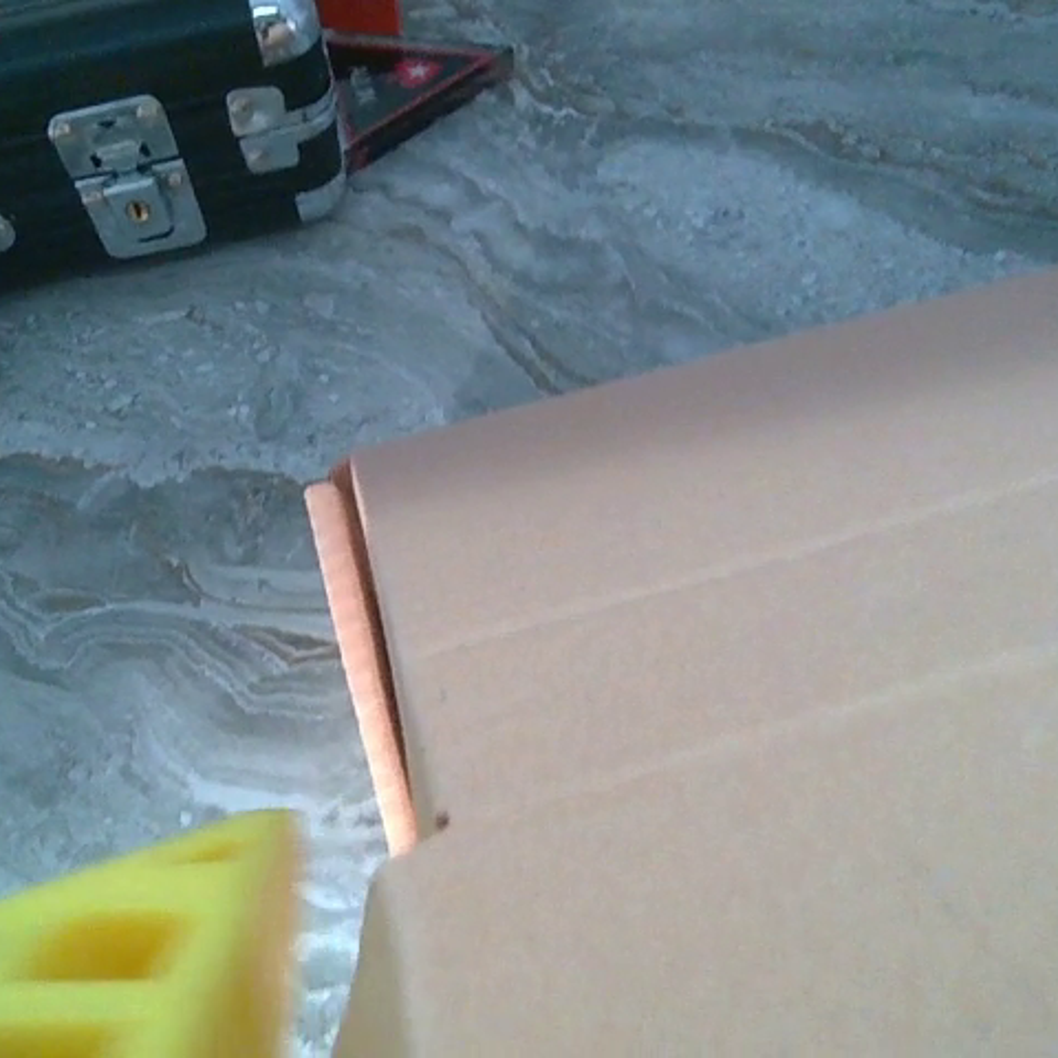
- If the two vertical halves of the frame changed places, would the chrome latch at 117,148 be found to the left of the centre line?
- no
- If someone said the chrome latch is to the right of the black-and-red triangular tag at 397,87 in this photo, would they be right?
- no
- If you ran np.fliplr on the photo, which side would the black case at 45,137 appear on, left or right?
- right
